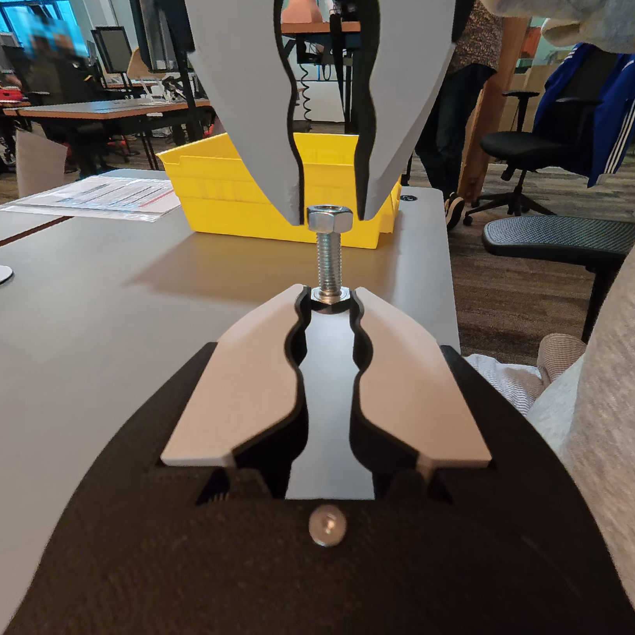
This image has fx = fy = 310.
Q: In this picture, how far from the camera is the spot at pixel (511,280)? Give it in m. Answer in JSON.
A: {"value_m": 1.65}
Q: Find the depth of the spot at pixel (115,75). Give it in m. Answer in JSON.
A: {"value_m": 3.56}
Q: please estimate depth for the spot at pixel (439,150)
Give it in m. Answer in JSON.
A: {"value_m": 1.73}
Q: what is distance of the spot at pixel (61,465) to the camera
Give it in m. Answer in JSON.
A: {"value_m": 0.19}
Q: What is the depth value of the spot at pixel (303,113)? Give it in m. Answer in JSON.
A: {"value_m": 3.84}
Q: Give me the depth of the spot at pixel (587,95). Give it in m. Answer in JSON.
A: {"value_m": 1.72}
